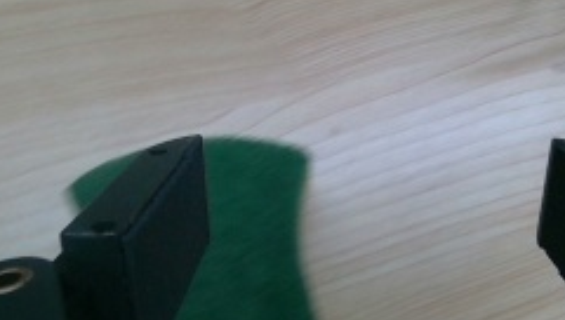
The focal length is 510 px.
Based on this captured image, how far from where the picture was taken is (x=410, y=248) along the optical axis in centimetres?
18.2

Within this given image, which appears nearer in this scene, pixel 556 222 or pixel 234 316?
pixel 556 222

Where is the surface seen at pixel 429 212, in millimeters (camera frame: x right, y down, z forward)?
(55, 20, 187)

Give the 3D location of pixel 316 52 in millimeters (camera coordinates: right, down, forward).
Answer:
(15, -46, 216)

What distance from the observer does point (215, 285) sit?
0.177 meters

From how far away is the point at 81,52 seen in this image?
0.216 meters

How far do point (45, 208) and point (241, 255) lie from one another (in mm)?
72

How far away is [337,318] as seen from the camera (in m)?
0.173

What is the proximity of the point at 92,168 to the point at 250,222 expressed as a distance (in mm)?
62

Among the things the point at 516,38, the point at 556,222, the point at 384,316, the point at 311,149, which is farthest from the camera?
the point at 516,38

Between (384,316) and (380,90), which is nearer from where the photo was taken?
(384,316)

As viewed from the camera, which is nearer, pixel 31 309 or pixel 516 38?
pixel 31 309

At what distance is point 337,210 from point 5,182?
0.120 metres

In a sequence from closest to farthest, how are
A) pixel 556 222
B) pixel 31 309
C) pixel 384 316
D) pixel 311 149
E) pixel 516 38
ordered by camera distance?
pixel 31 309, pixel 556 222, pixel 384 316, pixel 311 149, pixel 516 38

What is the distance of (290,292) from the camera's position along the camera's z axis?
0.176 metres

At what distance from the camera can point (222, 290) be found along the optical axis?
0.176 metres

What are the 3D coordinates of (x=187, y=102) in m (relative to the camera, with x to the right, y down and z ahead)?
(-0.037, -0.023, 0.207)

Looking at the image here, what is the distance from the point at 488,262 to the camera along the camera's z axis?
0.588 feet

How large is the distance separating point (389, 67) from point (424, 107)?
2.3cm

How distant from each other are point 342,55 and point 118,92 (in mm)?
92

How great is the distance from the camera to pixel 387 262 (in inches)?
7.08

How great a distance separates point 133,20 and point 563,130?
18.7 centimetres

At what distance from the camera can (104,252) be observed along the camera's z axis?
71mm
